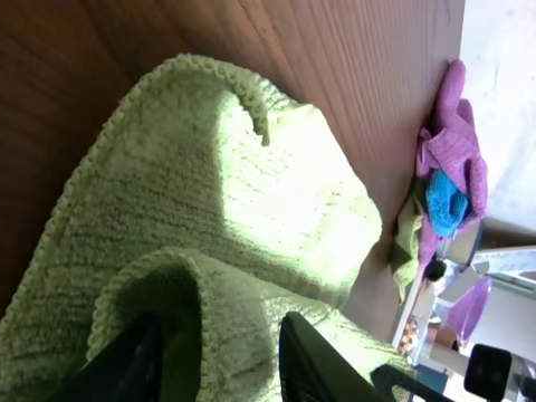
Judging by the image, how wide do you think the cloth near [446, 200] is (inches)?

2.5

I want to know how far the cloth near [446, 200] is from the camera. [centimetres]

45.2

